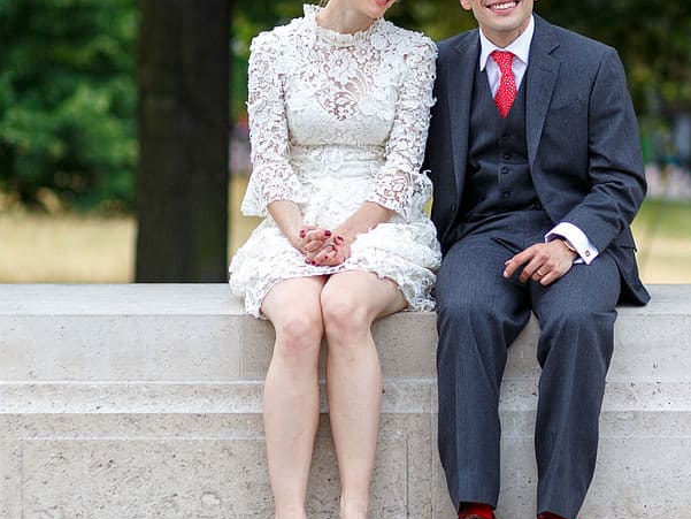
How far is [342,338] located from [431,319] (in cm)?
51

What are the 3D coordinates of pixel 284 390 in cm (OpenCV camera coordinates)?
(-17, 37, 974)

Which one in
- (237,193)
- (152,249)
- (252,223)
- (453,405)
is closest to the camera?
(453,405)

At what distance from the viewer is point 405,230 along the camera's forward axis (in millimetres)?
10407

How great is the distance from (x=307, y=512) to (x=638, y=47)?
56.6ft

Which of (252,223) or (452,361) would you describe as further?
(252,223)

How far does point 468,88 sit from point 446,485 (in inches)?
51.9

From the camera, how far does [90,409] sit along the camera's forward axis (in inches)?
400

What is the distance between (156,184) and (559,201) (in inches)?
484

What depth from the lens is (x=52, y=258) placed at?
133 feet

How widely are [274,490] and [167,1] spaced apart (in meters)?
12.6

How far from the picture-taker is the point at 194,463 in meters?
10.1

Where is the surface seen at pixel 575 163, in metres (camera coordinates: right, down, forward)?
(0.69, -0.29, 10.44)

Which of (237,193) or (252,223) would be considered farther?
(237,193)

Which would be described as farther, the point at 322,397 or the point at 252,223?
the point at 252,223

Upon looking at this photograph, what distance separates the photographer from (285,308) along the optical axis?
980 cm

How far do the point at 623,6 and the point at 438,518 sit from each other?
1693 cm

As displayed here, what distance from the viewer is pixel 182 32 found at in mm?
22203

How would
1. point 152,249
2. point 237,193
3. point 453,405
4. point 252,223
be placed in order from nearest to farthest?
point 453,405, point 152,249, point 252,223, point 237,193

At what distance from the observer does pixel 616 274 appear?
10.1 m

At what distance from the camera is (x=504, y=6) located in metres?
10.4

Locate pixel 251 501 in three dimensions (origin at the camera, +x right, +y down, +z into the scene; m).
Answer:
(-0.28, 0.71, 10.13)

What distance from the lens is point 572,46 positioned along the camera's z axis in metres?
10.5
